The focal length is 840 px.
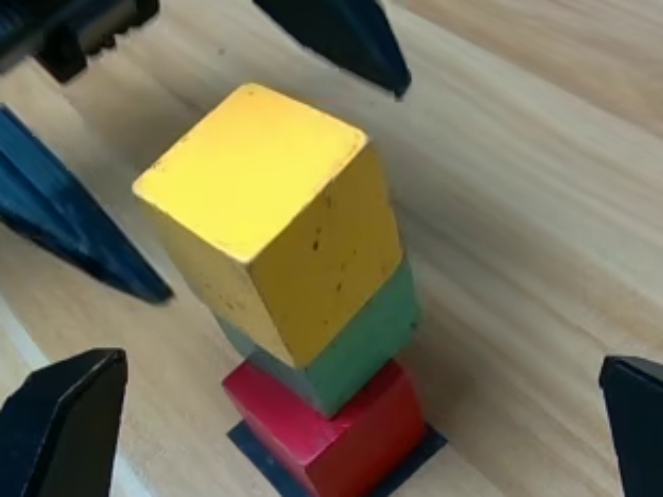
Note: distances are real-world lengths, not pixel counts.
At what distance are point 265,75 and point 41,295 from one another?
14.2 cm

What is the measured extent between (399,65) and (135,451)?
15.5 centimetres

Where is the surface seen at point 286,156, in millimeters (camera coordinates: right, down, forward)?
(-10, -19, 184)

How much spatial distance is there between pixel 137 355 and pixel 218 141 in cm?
13.5

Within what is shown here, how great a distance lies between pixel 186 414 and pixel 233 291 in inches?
4.28

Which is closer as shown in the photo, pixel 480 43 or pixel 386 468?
pixel 386 468

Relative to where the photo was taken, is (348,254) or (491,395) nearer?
(348,254)

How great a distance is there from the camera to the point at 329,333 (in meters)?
0.203

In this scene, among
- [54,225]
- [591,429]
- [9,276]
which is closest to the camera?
[54,225]

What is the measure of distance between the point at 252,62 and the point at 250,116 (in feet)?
0.695

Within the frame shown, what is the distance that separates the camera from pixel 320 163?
0.180 m

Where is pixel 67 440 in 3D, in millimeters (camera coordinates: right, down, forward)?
(-32, 23, 98)

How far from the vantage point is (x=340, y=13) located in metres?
0.207

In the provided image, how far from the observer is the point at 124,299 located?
321mm

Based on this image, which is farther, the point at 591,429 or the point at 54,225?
the point at 591,429

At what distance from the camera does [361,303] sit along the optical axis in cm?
20.7

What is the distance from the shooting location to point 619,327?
0.880 feet

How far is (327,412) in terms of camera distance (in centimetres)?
22.2

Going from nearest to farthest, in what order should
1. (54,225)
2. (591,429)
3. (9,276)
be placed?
1. (54,225)
2. (591,429)
3. (9,276)

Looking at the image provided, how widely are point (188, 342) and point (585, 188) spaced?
15.2 centimetres

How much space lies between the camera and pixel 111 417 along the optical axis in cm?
11.8

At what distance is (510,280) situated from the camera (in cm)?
28.9

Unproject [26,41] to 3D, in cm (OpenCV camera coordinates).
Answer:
(-7.8, -5.3, 21.8)
